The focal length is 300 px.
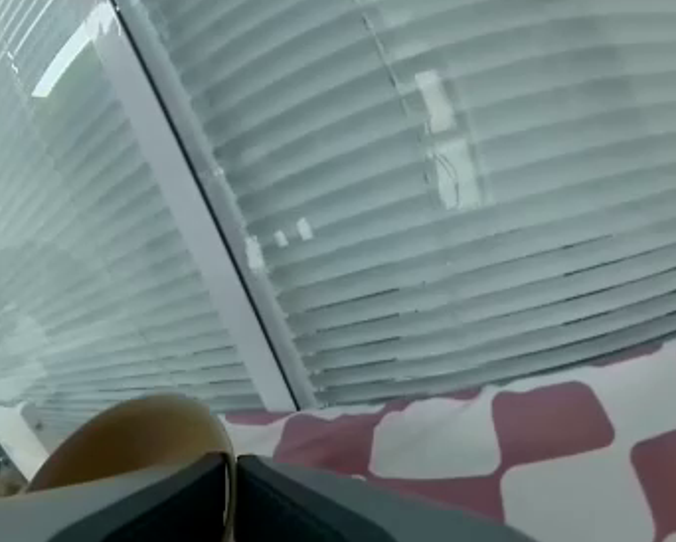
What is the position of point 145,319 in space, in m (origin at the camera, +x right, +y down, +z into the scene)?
(-0.217, 0.052, 0.288)

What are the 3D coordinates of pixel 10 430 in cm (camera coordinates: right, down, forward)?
(-51.8, 25.4, 24.9)

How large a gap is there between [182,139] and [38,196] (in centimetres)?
23.2

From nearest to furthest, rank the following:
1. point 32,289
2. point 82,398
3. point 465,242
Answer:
point 465,242
point 32,289
point 82,398

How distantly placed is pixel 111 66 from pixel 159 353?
30.6 cm

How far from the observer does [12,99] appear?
0.638 ft

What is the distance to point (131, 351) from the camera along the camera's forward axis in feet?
1.01

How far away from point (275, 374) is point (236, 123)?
0.21 meters

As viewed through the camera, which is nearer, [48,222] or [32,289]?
[48,222]

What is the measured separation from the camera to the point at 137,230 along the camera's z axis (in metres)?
0.25

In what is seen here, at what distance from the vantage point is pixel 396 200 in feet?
0.74

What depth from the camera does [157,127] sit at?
19.1cm

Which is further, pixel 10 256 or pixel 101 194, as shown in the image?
pixel 10 256

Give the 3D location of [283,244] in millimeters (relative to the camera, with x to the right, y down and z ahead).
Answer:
(-43, -22, 243)

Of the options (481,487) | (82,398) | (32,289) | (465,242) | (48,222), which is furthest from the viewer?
(82,398)

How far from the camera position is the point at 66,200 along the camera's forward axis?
0.24 m

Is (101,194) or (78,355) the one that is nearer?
(101,194)

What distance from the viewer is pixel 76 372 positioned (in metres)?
0.34

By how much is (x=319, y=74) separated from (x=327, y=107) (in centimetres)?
2.4

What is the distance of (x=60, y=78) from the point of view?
192 mm

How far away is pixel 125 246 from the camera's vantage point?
0.26 meters

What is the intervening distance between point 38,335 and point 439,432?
1.911 feet

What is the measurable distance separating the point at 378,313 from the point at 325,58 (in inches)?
7.69
